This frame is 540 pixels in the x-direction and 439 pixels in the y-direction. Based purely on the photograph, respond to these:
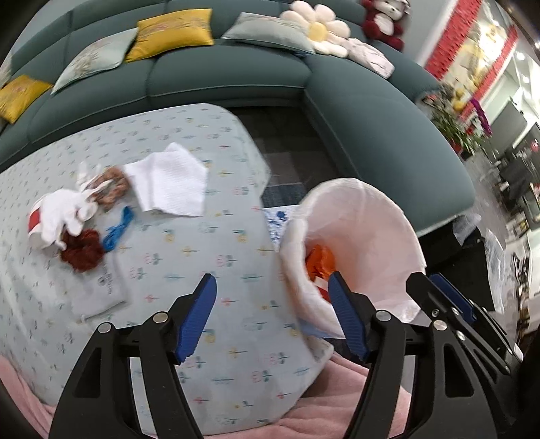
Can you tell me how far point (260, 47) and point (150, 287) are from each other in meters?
1.039

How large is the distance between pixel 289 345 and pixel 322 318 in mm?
56

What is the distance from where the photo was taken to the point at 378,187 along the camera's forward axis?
544 mm

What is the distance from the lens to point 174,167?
0.281m

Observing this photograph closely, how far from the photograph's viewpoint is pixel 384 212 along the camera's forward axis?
0.354 metres

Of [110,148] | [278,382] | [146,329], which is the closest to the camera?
[146,329]

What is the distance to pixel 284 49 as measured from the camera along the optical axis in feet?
2.528

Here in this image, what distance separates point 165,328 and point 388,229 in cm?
40.0

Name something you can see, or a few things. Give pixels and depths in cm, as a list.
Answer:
- white paper napkin (171,184): 27.5 cm
- table (209,257): 25.4 cm

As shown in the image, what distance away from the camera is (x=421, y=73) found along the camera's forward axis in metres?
0.871

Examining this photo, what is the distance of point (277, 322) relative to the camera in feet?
0.757

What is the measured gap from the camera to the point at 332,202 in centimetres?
35.5

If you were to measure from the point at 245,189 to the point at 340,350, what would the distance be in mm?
660

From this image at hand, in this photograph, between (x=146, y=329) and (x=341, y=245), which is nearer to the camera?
(x=146, y=329)

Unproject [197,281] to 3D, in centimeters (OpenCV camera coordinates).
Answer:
(-8.8, 7.6, 23.7)

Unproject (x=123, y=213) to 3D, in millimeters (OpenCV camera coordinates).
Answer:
(-209, -8, 246)

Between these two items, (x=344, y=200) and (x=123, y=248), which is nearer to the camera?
(x=123, y=248)

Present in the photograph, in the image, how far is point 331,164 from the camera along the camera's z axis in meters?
1.031
